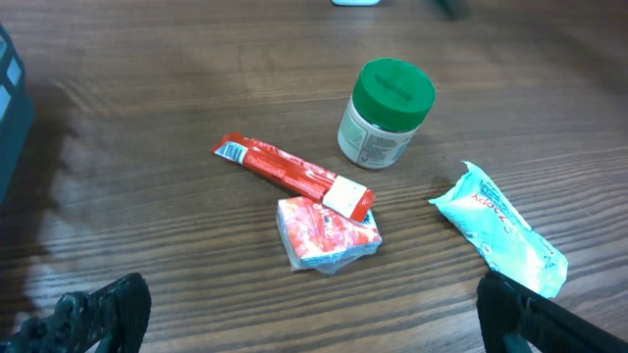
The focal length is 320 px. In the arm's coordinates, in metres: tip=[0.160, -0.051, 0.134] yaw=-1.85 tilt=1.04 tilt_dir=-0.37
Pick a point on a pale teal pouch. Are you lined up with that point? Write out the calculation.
Pale teal pouch: pixel (515, 250)
Going straight down, the gripper lands at: (277, 342)
Offset right in the image ≈ 0.197 m
Offset up in the image ≈ 0.073 m
Image right, in the arm's axes = (cos(yaw), sin(yaw)) = (cos(-1.85), sin(-1.85)) = (-0.276, -0.961)
Image up, in the arm's axes = (-sin(yaw), cos(yaw)) = (0.961, -0.276)
Move = offset right × image right + offset up × image up = 0.197 × (-0.276, -0.961) + 0.073 × (0.961, -0.276) = (0.016, -0.209) m
Goal = tip + move = (0.160, -0.051) + (0.016, -0.209) = (0.176, -0.260) m
Length of the move = √(0.016² + (-0.209)²) = 0.210 m
Lined up (within 0.02 m)? 0.210 ≥ 0.02, so no
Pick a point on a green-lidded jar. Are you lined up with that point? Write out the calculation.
Green-lidded jar: pixel (393, 96)
Going straight down, the gripper lands at: (277, 342)
Offset right in the image ≈ 0.075 m
Offset up in the image ≈ 0.170 m
Image right, in the arm's axes = (cos(yaw), sin(yaw)) = (cos(-1.85), sin(-1.85)) = (-0.276, -0.961)
Image up, in the arm's axes = (-sin(yaw), cos(yaw)) = (0.961, -0.276)
Move = offset right × image right + offset up × image up = 0.075 × (-0.276, -0.961) + 0.170 × (0.961, -0.276) = (0.143, -0.119) m
Goal = tip + move = (0.160, -0.051) + (0.143, -0.119) = (0.303, -0.170) m
Length of the move = √(0.143² + (-0.119)²) = 0.186 m
Lined up (within 0.02 m)? 0.186 ≥ 0.02, so no
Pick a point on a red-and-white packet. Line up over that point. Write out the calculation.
Red-and-white packet: pixel (330, 189)
Going straight down, the gripper lands at: (277, 342)
Offset right in the image ≈ 0.032 m
Offset up in the image ≈ 0.106 m
Image right, in the arm's axes = (cos(yaw), sin(yaw)) = (cos(-1.85), sin(-1.85)) = (-0.276, -0.961)
Image up, in the arm's axes = (-sin(yaw), cos(yaw)) = (0.961, -0.276)
Move = offset right × image right + offset up × image up = 0.032 × (-0.276, -0.961) + 0.106 × (0.961, -0.276) = (0.093, -0.060) m
Goal = tip + move = (0.160, -0.051) + (0.093, -0.060) = (0.253, -0.111) m
Length of the move = √(0.093² + (-0.060)²) = 0.111 m
Lined up already (within 0.02 m)? 0.111 ≥ 0.02, so no
